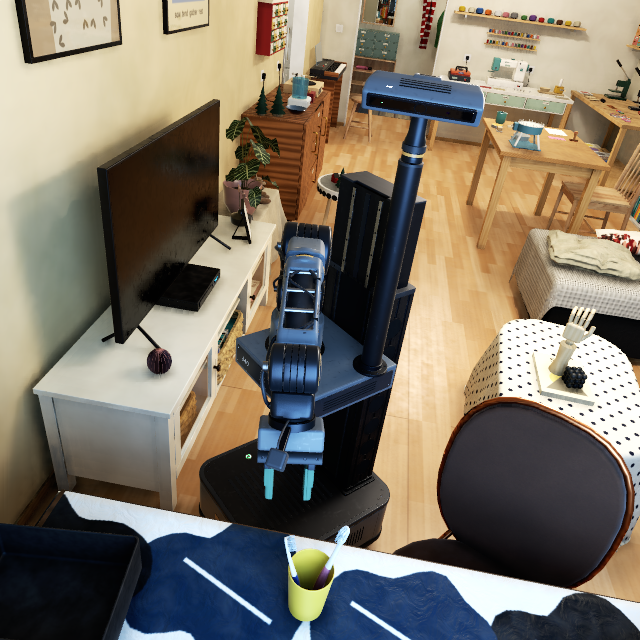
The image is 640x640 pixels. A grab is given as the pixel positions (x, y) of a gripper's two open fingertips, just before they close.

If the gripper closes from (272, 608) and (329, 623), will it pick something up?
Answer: No

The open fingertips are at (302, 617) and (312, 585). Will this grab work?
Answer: Yes

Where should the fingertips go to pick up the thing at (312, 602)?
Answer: [[280, 586], [334, 604]]

